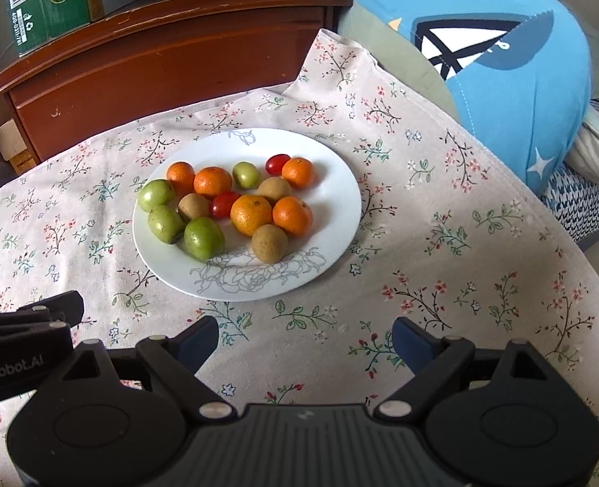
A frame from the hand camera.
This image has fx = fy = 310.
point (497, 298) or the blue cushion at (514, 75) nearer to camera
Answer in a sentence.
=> The blue cushion at (514, 75) is closer.
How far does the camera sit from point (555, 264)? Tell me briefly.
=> Estimated at 0.175 meters.
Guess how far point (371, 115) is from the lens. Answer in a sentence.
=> I'd say 0.314 meters.
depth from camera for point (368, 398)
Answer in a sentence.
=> I'd say 0.174 meters.
